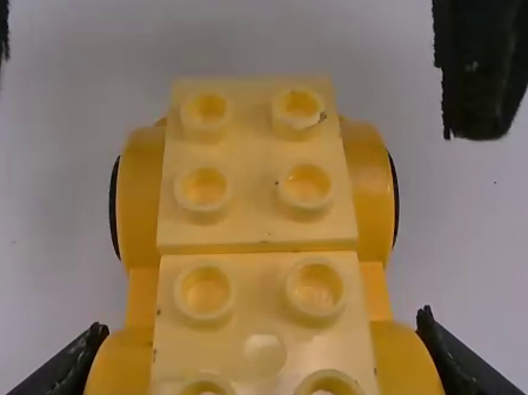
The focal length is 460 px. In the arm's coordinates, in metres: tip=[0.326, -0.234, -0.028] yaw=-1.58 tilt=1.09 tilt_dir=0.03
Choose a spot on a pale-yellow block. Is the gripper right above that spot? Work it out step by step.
Pale-yellow block: at (265, 365)
Spot straight below the gripper: (249, 350)
Gap right in the picture ≈ 0.004 m
Gap up in the picture ≈ -0.011 m
Picture right, in the arm's axes = (cos(yaw), sin(yaw)) = (cos(-1.58), sin(-1.58)) = (-0.009, -1.000)
Picture up, in the arm's axes = (-sin(yaw), cos(yaw)) = (1.000, -0.009)
Move = gap right × picture right + gap up × picture up = 0.004 × (-0.009, -1.000) + (-0.011) × (1.000, -0.009) = (-0.011, -0.004) m
Target = tip + move = (0.326, -0.234) + (-0.011, -0.004) = (0.315, -0.238) m
Length of the move = √((-0.011)² + (-0.004)²) = 0.012 m
Lined up (within 0.02 m)? 0.012 < 0.02, so yes
